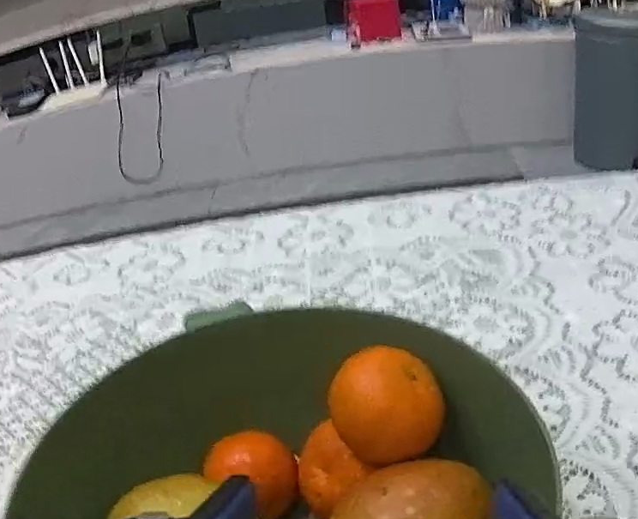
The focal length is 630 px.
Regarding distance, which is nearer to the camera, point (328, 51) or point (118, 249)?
point (118, 249)

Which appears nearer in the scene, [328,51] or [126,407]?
[126,407]

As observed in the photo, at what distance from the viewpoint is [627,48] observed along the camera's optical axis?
4.433 ft

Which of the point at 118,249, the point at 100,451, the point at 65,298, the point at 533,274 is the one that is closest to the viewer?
the point at 100,451

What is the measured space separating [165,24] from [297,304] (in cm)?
165.9

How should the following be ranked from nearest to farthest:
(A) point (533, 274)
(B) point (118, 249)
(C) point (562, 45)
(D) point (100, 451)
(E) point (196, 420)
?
(D) point (100, 451) → (E) point (196, 420) → (A) point (533, 274) → (B) point (118, 249) → (C) point (562, 45)

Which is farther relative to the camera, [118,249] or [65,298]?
[118,249]

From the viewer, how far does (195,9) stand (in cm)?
184.1

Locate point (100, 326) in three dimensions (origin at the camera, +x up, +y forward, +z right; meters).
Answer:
(-0.047, 0.464, -0.165)

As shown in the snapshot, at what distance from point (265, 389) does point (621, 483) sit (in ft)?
0.57

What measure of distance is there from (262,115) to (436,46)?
493 millimetres

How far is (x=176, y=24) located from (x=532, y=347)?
1772mm

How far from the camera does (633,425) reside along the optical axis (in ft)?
0.97

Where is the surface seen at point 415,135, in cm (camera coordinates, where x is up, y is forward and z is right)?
(34.0, 173.0, 25.8)

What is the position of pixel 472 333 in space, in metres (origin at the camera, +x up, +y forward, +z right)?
(-0.044, 0.385, 0.094)

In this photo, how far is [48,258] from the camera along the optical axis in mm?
584

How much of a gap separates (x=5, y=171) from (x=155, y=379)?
68.75 inches

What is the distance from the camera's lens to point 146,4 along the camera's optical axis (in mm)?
1788

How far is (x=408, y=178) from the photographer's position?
1.64 meters

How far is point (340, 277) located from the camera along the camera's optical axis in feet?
1.53

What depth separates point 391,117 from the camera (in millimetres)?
1704

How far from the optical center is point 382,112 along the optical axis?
169.8 cm

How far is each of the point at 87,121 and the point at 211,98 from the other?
14.23 inches
